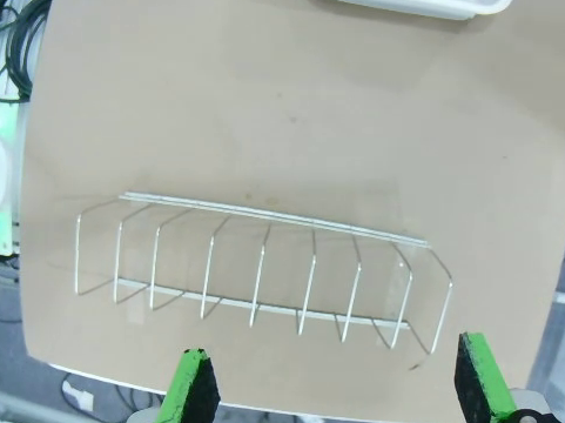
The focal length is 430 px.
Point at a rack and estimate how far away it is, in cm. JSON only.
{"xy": [351, 237], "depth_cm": 40.4}
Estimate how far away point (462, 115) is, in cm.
38.8
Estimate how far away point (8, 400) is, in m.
1.33
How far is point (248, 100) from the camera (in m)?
0.37
